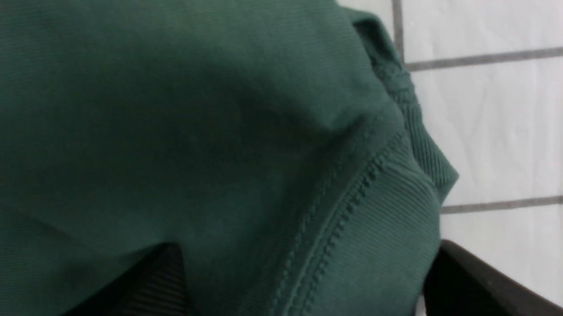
Along the camera's viewing axis, the spot at pixel x=480, y=278 is 9 cm out.
Relative to the camera, the spot at pixel x=501, y=22 sits at a depth of 13 cm.
Between the spot at pixel x=414, y=42 and the spot at pixel x=501, y=22, the distance is 3 cm.
The z-distance from the camera to the spot at pixel x=455, y=100 is 14 cm.
Along the camera's viewing axis, the spot at pixel x=531, y=88 is 13 cm out.
The spot at pixel x=52, y=102 has a depth from the camera of 11 cm.
